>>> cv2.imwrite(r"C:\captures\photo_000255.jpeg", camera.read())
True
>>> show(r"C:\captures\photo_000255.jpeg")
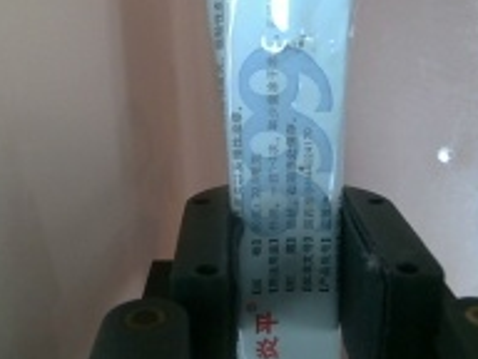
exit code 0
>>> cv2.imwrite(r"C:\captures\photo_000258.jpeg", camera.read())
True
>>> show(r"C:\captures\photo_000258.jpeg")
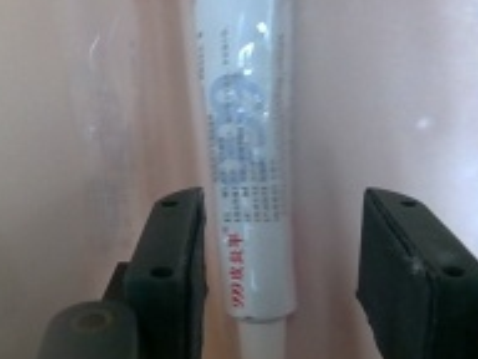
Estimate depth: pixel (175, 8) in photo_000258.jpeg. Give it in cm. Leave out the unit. 17.5
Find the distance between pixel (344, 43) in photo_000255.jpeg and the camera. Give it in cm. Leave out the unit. 8.6
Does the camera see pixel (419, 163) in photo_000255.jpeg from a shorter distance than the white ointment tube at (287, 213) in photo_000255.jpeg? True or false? false
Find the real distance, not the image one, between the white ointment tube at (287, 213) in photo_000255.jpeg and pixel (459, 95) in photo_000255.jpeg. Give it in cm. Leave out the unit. 9.7
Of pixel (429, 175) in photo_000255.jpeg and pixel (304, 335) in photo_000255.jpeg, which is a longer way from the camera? pixel (429, 175) in photo_000255.jpeg
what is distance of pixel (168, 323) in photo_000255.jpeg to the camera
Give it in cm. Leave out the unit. 7.0
